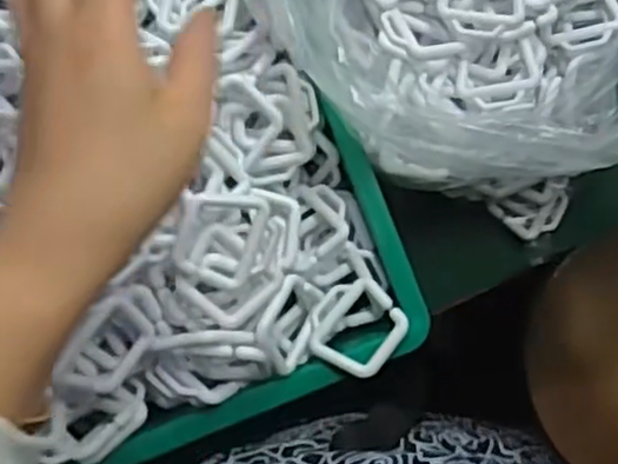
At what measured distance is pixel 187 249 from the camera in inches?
17.71

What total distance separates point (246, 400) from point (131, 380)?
7.1 cm

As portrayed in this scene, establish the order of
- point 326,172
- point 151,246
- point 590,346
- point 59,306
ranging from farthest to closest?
point 590,346 → point 326,172 → point 151,246 → point 59,306

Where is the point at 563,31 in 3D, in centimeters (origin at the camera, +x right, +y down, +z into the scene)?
(16.4, -12.9, 49.6)

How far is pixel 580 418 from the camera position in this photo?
82.0 cm

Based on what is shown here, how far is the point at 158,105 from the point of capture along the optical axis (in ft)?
1.035

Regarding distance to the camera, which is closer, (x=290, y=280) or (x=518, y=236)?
(x=290, y=280)

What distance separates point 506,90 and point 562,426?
1.501 feet

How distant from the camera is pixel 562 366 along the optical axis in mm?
817

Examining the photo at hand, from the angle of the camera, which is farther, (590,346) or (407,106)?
(590,346)

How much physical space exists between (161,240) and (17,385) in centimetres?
16.6

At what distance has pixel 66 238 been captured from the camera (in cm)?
30.4

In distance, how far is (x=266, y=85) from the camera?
489 millimetres

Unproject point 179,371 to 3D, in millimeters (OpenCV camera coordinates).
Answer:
(-73, 80, 494)

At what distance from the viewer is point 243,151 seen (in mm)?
482

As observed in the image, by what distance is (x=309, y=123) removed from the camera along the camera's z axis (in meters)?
0.499

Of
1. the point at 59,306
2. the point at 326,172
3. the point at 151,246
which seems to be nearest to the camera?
the point at 59,306

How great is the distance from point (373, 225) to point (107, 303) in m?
0.155

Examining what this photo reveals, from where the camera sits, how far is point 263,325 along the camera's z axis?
1.545 feet

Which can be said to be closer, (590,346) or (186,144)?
(186,144)

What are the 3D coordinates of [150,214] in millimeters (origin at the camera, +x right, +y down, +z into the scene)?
(-59, -7, 317)

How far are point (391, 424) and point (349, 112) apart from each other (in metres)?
0.174

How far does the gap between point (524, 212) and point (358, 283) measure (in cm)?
13.5
